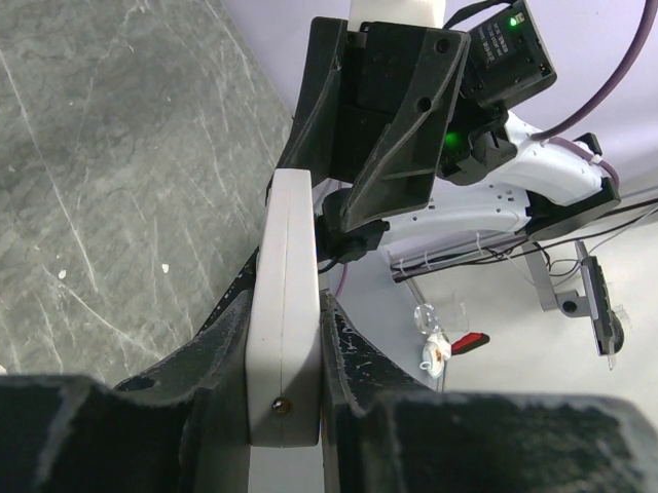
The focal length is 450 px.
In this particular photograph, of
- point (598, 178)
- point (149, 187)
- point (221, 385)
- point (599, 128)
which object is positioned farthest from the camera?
point (599, 128)

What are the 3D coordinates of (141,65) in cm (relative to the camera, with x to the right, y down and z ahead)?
(-22.0, -21.2, 50.8)

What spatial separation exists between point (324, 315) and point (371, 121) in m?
0.195

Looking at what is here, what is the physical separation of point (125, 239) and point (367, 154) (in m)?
0.264

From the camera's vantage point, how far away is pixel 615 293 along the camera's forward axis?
1081 millimetres

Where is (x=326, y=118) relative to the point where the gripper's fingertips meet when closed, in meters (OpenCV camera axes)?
(0.011, -0.096, 0.121)

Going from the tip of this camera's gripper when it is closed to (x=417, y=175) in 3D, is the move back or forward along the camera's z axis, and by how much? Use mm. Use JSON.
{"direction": "forward", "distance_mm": 120}

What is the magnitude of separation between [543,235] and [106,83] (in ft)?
1.821

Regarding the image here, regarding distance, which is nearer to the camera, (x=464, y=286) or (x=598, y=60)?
(x=598, y=60)

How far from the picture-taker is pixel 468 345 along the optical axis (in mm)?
1077

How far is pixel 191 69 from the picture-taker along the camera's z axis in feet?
1.925

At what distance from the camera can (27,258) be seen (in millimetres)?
339

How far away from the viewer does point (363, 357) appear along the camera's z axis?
90mm

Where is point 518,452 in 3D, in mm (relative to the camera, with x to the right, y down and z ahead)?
(13, 14, 31)

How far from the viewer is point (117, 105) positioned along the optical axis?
1.511 ft

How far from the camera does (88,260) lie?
0.382 metres

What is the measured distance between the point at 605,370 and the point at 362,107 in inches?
50.12

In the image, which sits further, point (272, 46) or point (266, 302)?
point (272, 46)

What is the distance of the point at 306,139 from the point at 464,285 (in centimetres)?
94.6

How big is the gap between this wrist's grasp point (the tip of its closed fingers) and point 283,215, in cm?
3.1

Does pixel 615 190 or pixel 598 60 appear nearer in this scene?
pixel 615 190

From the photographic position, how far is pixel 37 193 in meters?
0.361

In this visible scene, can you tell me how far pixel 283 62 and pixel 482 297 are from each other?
75.0 cm

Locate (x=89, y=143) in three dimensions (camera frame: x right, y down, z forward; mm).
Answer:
(-232, -100, 419)

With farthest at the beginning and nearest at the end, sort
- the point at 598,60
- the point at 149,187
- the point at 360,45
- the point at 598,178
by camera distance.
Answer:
1. the point at 598,60
2. the point at 598,178
3. the point at 149,187
4. the point at 360,45

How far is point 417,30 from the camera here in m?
0.250

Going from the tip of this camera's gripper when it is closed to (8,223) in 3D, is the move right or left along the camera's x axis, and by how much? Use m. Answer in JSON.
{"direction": "left", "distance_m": 0.239}
